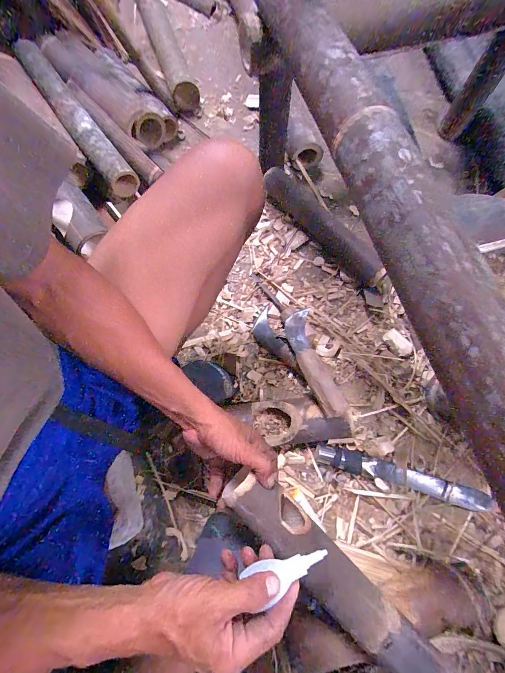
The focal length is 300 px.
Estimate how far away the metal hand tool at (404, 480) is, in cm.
52.5
